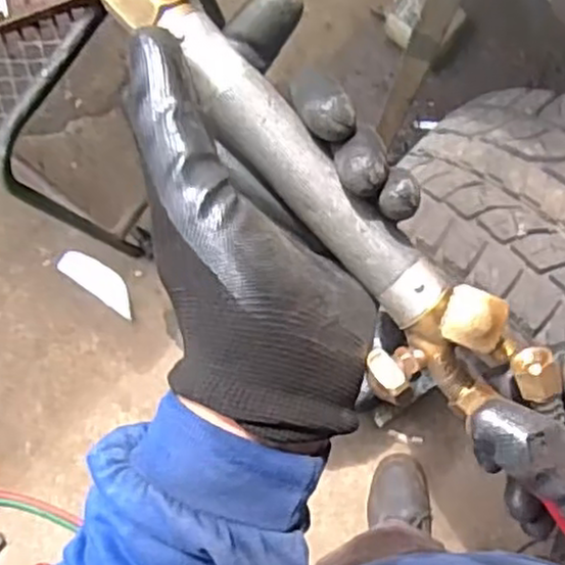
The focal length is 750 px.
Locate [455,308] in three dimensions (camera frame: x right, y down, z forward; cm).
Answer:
(6.8, 1.0, 28.7)

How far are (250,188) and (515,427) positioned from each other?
14.8 cm

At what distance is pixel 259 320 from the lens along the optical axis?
0.275 meters

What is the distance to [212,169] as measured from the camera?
28.5cm

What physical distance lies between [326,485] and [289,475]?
118.6cm

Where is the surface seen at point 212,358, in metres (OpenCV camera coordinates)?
(-0.026, 0.029, 0.280)

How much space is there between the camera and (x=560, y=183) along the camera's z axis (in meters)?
0.723

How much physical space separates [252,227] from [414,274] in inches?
2.77

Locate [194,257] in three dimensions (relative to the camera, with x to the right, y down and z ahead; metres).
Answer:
(-0.031, -0.008, 0.276)

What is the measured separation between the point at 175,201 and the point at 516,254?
20.28 inches

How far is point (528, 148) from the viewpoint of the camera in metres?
0.767

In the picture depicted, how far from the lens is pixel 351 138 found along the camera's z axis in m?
0.306

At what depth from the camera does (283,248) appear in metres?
0.287

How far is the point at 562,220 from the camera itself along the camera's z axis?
2.317 feet

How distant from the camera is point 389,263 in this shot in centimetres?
30.3

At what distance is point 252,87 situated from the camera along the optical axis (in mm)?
306

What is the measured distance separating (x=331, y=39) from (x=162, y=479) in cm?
142.9
